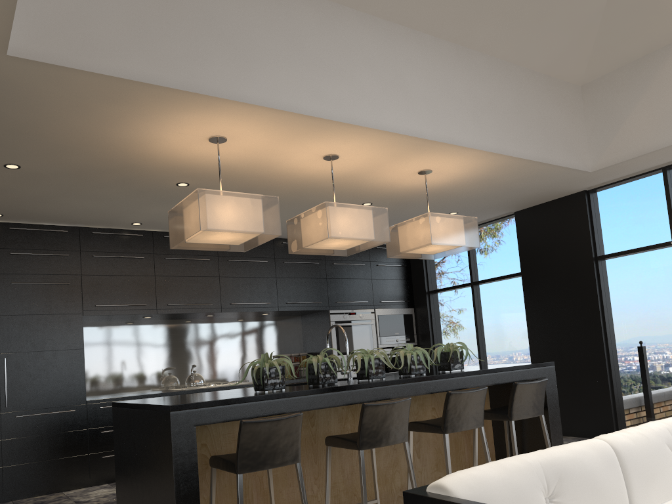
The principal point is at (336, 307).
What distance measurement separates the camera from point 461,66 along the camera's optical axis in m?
4.44

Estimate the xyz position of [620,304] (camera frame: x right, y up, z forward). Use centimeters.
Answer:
(281, 3, 572)

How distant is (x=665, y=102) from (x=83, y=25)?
438cm

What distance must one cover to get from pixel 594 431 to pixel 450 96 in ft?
12.0

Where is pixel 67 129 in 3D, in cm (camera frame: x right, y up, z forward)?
(-162, 107, 349)

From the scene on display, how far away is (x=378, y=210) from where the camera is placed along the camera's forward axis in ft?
13.7

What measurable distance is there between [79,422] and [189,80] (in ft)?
12.0

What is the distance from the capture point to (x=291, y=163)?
4.41m

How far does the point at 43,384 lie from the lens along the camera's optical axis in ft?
17.5

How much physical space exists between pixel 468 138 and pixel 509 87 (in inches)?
29.8

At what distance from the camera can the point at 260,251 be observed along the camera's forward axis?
6.78 meters

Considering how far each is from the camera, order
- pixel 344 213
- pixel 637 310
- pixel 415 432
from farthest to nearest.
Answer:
pixel 637 310, pixel 415 432, pixel 344 213

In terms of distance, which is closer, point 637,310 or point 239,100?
point 239,100

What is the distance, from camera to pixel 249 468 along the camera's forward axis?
3.01 metres

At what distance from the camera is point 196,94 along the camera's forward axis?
10.5 ft

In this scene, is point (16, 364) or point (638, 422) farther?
point (638, 422)

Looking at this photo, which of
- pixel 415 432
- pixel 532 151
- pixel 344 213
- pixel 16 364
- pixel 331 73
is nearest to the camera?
pixel 331 73

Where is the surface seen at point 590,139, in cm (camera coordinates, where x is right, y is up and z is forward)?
(232, 154, 529)

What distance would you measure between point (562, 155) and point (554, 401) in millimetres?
2137

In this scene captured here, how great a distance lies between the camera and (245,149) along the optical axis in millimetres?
4055

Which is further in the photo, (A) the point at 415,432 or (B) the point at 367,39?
(A) the point at 415,432

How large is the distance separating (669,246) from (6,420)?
20.3ft

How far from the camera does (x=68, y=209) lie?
201 inches
